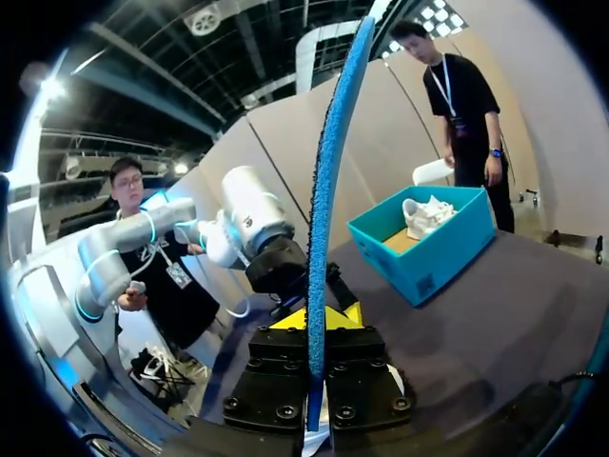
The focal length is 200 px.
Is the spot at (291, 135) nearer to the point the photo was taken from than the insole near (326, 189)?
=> nope
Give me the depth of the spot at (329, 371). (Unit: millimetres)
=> about 65 millimetres
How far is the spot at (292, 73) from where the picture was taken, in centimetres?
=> about 449.5 centimetres
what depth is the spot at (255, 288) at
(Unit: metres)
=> about 0.245 metres
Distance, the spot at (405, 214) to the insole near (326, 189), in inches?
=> about 23.7 inches
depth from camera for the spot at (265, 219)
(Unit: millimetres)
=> about 315 millimetres
